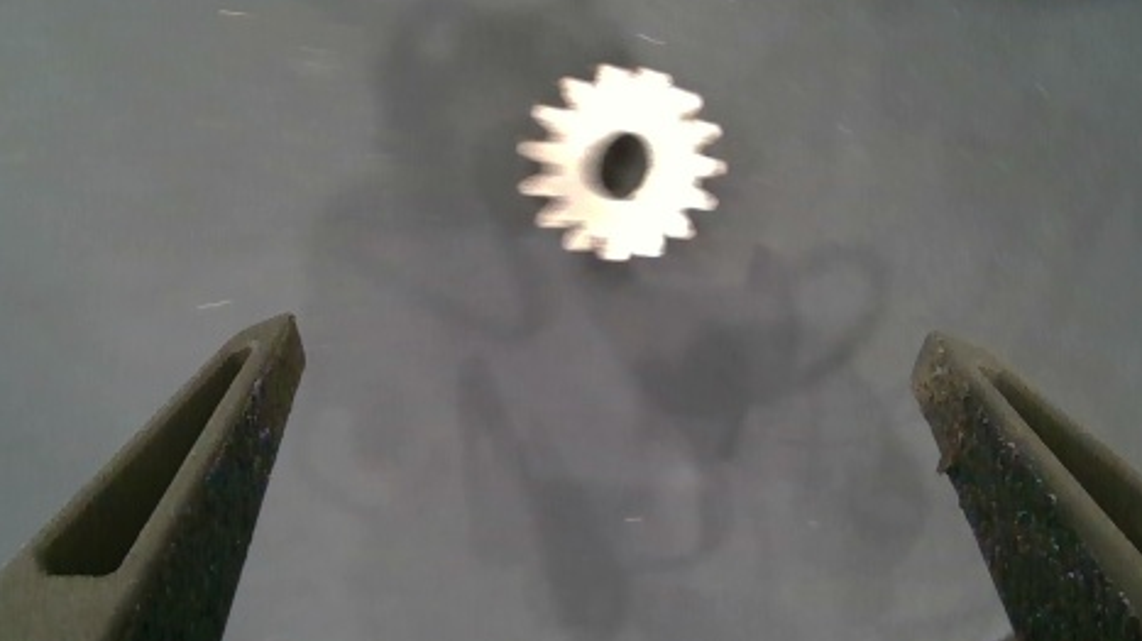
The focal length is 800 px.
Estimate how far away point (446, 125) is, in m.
0.195
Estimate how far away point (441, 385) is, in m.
0.220
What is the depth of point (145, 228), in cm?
19.7
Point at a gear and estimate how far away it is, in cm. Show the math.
Location: (622, 162)
Endpoints: (596, 254), (645, 72)
Size in pixels = sqrt((645 - 596)**2 + (254 - 72)**2) = 188 px
Physical size ~ 4.2 cm
Distance from the camera = focal length * physical size / size in pixels = 800 * 4.2 / 188 = 17.9 cm
